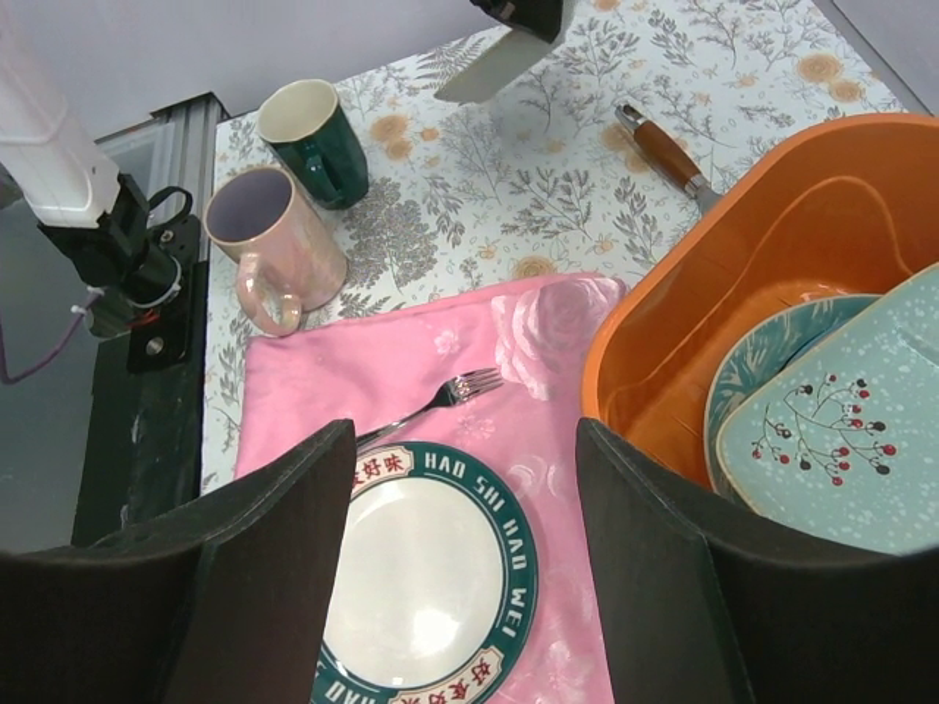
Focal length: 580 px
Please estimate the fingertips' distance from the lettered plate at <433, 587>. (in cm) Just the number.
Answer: 30.6
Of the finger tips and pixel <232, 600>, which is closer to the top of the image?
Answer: The finger tips
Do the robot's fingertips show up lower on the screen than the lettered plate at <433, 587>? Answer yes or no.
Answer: No
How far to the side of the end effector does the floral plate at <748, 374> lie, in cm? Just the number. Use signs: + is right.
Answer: 18.8
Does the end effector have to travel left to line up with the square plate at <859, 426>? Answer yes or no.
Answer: No
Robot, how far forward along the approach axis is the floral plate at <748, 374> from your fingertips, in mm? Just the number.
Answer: 159
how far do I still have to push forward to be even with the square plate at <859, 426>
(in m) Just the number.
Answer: 0.092
